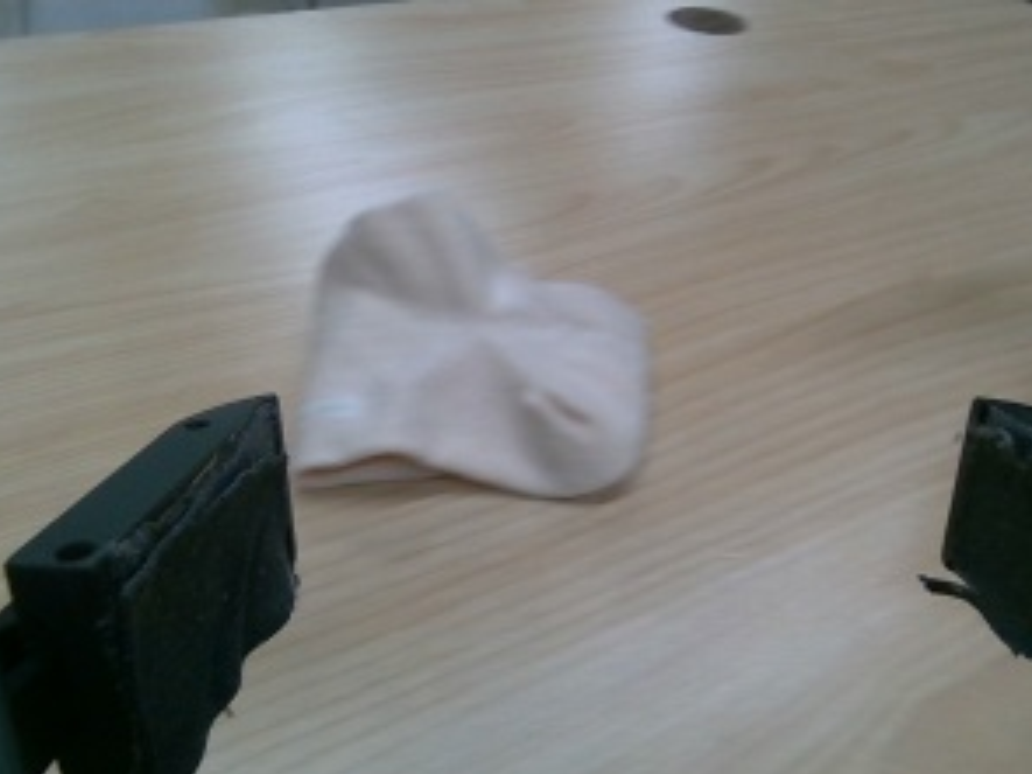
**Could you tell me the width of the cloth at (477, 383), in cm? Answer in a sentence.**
The physical width of the cloth at (477, 383) comes out to 9.4 cm.

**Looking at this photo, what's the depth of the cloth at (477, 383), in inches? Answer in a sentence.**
Looking through the camera, the cloth at (477, 383) is about 7.9 in away.

